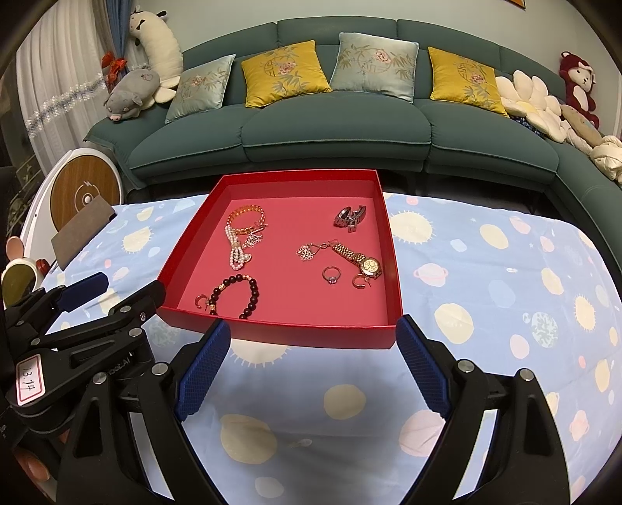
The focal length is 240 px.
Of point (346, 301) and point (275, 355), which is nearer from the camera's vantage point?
point (275, 355)

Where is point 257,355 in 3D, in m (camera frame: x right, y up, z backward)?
(-0.050, -0.096, -0.204)

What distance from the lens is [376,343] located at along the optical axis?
0.19 meters

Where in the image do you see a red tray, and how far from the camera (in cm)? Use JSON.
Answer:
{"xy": [311, 336], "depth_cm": 18.5}

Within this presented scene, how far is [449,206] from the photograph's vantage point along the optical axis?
32.2cm

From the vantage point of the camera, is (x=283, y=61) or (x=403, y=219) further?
(x=283, y=61)

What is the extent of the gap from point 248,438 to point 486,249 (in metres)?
0.34

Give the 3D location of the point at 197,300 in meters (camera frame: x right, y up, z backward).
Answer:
(-0.130, -0.056, -0.249)

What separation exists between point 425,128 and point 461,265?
671mm

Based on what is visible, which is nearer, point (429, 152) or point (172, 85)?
point (429, 152)

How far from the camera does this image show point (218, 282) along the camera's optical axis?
26.8 cm

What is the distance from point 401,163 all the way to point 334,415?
864 millimetres

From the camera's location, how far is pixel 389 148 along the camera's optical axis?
0.74 m

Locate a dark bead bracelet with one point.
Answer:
[241, 291]

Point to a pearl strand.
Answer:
[235, 249]

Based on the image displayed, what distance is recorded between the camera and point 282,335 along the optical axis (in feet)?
0.63

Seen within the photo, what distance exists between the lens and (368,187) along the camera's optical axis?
340mm

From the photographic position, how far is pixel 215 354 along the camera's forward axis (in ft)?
0.28

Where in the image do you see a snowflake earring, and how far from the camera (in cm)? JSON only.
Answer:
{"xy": [307, 251], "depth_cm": 28.9}

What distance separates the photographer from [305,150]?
797 mm

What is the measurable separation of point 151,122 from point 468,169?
5.305 ft

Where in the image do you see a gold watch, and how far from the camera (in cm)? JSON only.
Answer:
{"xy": [361, 262], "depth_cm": 25.7}

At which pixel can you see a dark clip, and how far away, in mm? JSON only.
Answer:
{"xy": [349, 218], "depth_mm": 308}
